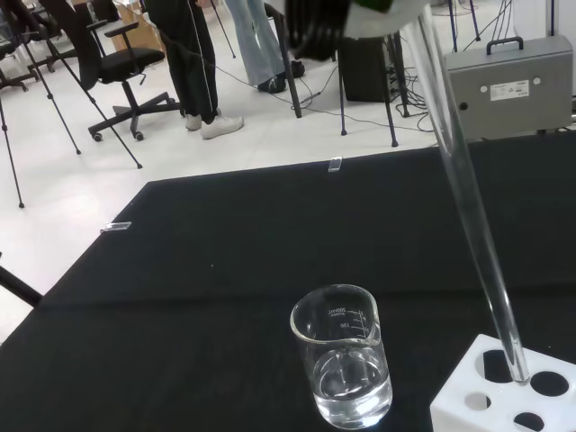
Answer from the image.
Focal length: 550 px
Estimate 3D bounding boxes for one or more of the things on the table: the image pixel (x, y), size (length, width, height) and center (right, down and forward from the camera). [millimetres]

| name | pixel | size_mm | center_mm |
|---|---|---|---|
| glass beaker | [337, 328] | [67, 65, 98] | [45, 114, 442] |

